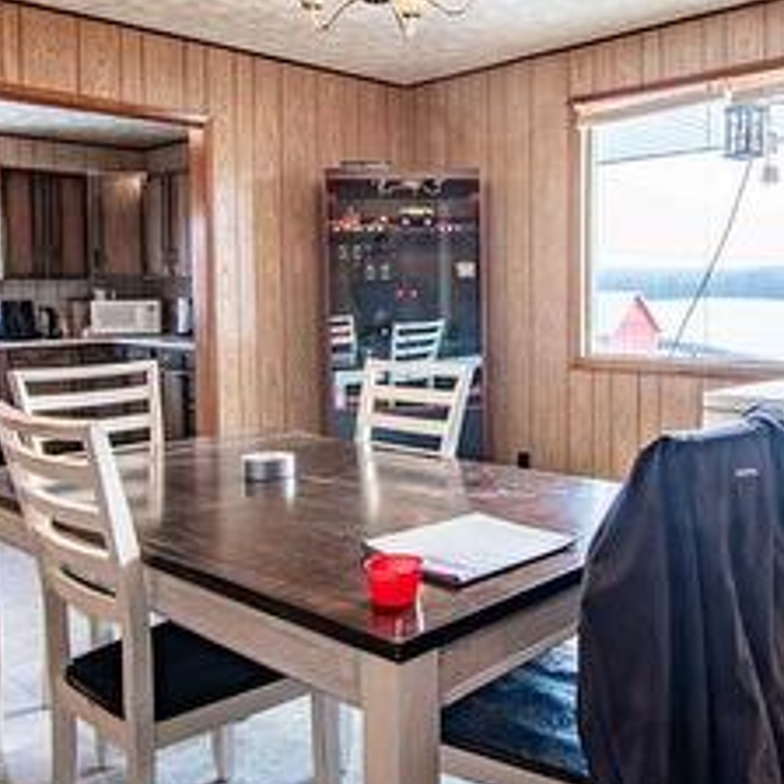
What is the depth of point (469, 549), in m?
1.571
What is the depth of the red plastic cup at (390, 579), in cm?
127.0
